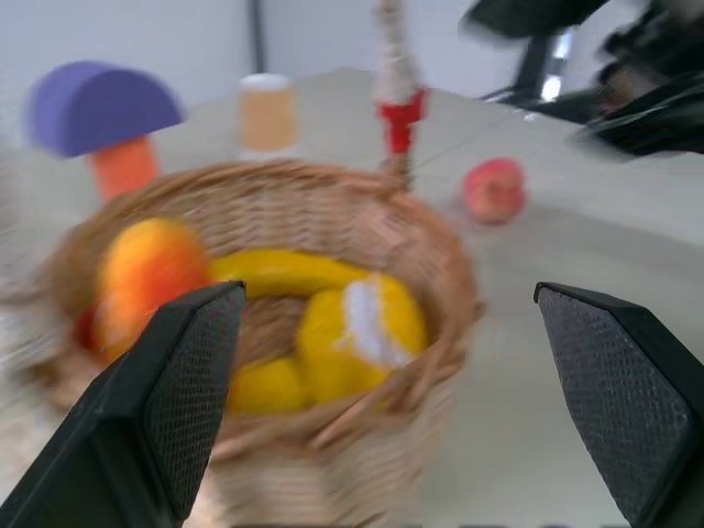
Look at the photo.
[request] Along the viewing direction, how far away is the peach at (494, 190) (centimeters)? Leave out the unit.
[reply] 39.3
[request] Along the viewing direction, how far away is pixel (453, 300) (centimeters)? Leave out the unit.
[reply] 18.9
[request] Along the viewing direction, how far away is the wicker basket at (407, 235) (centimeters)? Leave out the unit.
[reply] 25.4
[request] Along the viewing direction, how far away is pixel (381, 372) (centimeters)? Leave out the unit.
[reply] 20.3
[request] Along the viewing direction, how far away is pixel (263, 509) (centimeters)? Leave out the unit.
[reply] 15.4
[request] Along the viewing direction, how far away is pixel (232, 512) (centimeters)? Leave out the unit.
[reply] 15.2
